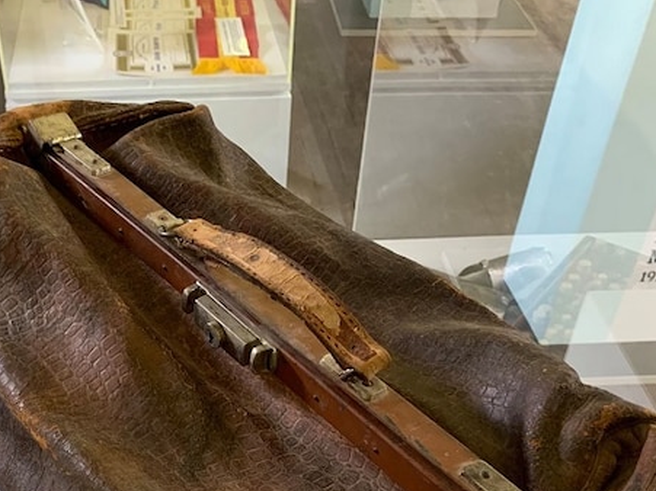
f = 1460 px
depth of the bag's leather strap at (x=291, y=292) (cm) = 76.6
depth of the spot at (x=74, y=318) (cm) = 83.6
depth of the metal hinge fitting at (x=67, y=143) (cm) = 94.8
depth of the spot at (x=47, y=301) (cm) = 84.6
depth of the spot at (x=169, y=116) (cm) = 99.3
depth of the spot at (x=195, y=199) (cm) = 91.6
